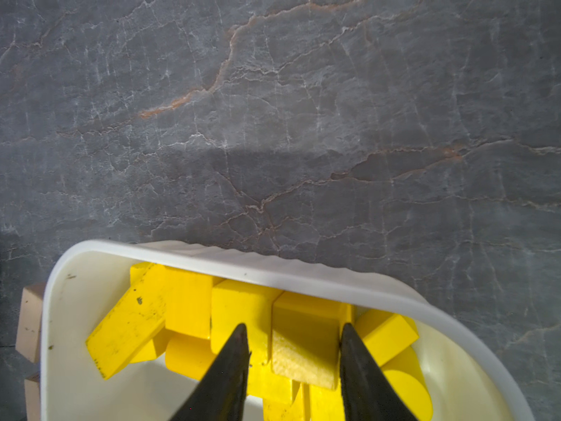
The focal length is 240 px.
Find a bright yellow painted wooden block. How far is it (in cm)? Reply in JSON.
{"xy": [134, 322], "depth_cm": 14.6}
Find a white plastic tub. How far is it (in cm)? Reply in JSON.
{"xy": [75, 290], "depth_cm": 15.3}
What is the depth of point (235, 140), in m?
0.17
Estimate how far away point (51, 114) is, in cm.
23.5
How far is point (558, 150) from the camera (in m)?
0.12
